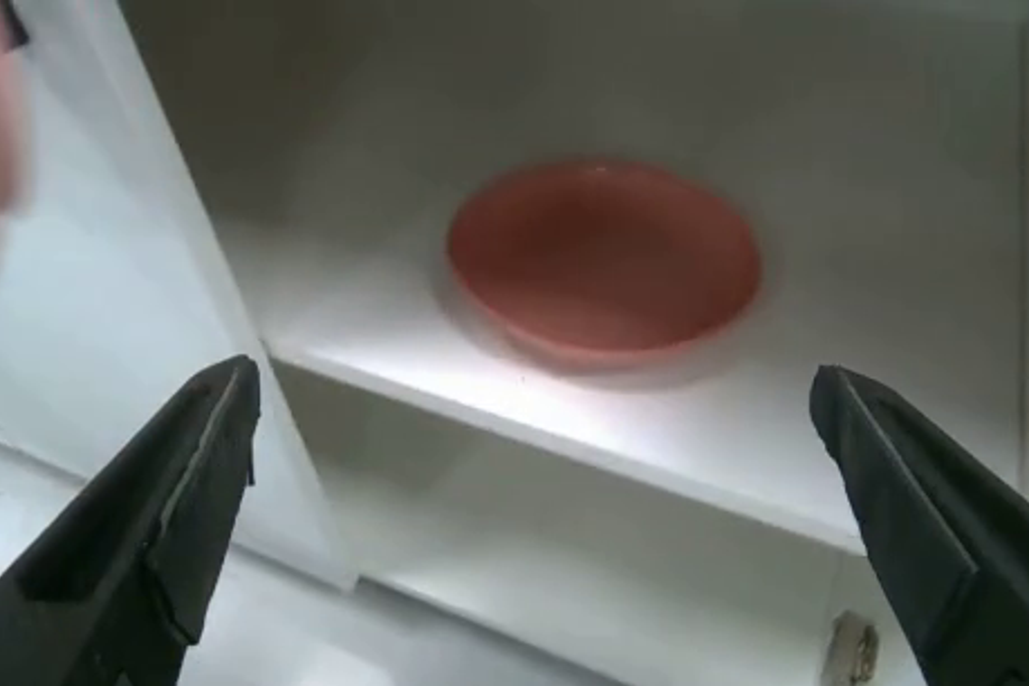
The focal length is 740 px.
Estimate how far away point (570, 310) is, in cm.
39.1
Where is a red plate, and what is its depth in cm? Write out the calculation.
Location: (608, 252)
Endpoints: (451, 264), (761, 264)
Apparent size = 761 − 451 = 310 px
True size ≈ 16.2 cm
Depth = focal length × true size / apparent size = 740 × 16.2 / 310 = 38.7 cm
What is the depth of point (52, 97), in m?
0.248
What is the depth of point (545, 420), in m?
0.361
